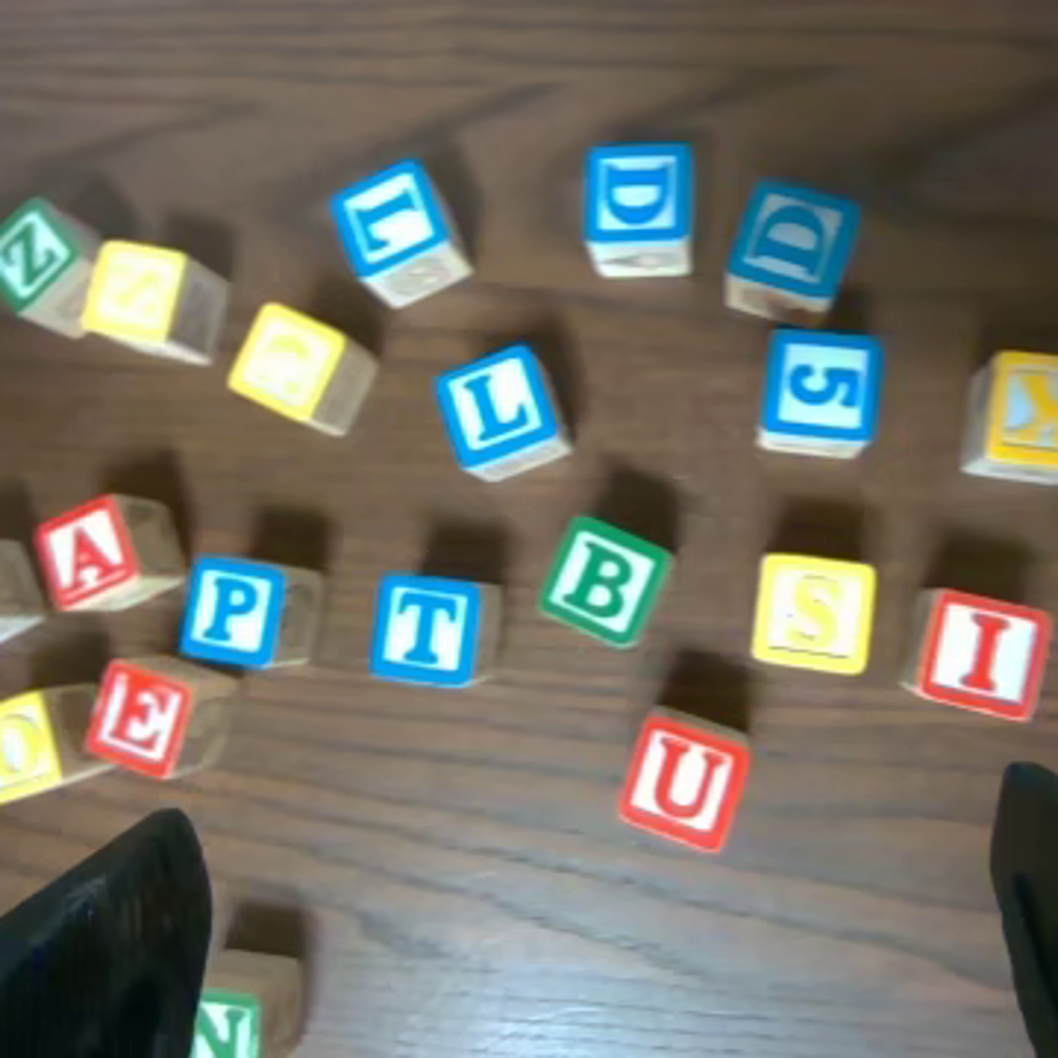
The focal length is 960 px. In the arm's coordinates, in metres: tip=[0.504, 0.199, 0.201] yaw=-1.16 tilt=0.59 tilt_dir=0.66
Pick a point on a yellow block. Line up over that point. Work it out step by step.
Yellow block: at (818, 589)
Where the gripper would land: (672, 740)
Gap right in the image ≈ 0.040 m
Gap up in the image ≈ 0.042 m
Image right, in the arm's axes = (cos(yaw), sin(yaw)) = (cos(-1.16), sin(-1.16)) = (0.399, -0.917)
Image up, in the arm's axes = (-sin(yaw), cos(yaw)) = (0.917, 0.399)
Move = gap right × image right + gap up × image up = 0.040 × (0.399, -0.917) + 0.042 × (0.917, 0.399) = (0.054, -0.020) m
New position = tip + move = (0.504, 0.199) + (0.054, -0.020) = (0.558, 0.179) m
Distance to move = √(0.054² + (-0.020)²) = 0.058 m
Lined up already (within 0.02 m)? 0.058 ≥ 0.02, so no
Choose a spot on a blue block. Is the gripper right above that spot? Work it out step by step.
Blue block: at (424, 636)
Where the gripper would land: (672, 740)
Gap right in the image ≈ -0.071 m
Gap up in the image ≈ 0.029 m
Image right, in the arm's axes = (cos(yaw), sin(yaw)) = (cos(-1.16), sin(-1.16)) = (0.399, -0.917)
Image up, in the arm's axes = (-sin(yaw), cos(yaw)) = (0.917, 0.399)
Move = gap right × image right + gap up × image up = -0.071 × (0.399, -0.917) + 0.029 × (0.917, 0.399) = (-0.002, 0.077) m
New position = tip + move = (0.504, 0.199) + (-0.002, 0.077) = (0.502, 0.276) m
Distance to move = √((-0.002)² + 0.077²) = 0.077 m
Lined up (within 0.02 m)? 0.077 ≥ 0.02, so no
